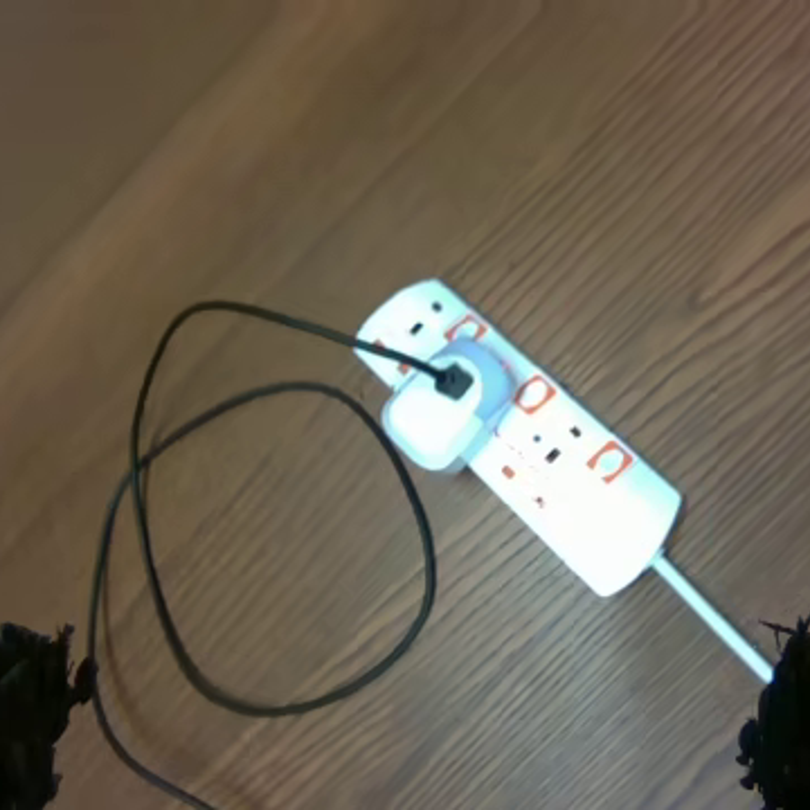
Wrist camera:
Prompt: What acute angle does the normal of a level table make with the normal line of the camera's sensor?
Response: approximately 24 deg

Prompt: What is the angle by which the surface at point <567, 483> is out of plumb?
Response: approximately 87 deg

